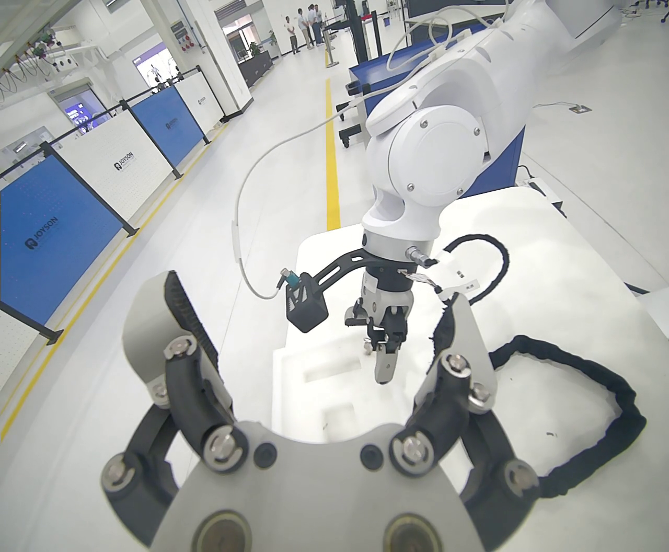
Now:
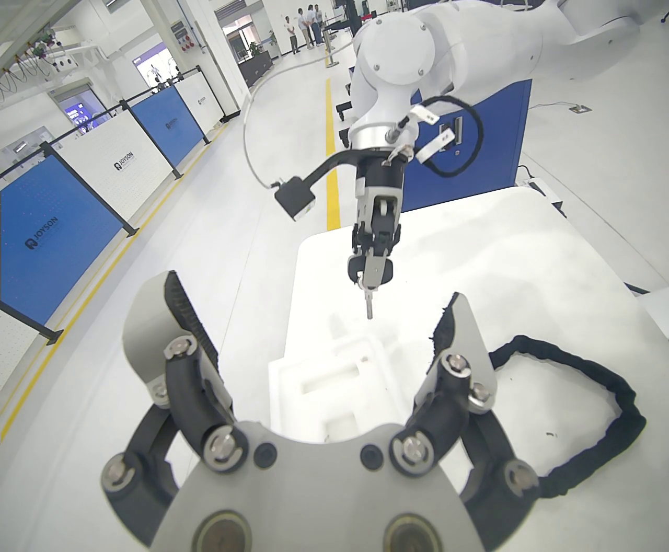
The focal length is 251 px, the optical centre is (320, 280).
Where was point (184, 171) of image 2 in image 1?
[184, 171]
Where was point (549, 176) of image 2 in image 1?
[548, 176]
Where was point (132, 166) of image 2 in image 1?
[132, 166]
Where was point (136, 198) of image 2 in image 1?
[136, 198]
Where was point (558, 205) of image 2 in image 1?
[558, 205]
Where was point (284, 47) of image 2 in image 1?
[284, 47]
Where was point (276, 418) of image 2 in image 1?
[277, 414]
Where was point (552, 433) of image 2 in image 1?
[552, 432]
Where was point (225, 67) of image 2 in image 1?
[224, 67]
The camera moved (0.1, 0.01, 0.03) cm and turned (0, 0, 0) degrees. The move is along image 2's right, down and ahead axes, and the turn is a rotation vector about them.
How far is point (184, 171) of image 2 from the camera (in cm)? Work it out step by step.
Match in image 1: (184, 171)
Lens distortion: small
With the camera's turn undone = (184, 171) rotated by (0, 0, 0) degrees = (184, 171)
Parallax in x = 184 - 184 = 0 px, too small to triangulate
Depth ~ 398.9 cm
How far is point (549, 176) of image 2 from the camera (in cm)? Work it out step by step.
Match in image 1: (548, 176)
Lens distortion: too large to triangulate
Depth ~ 138.8 cm
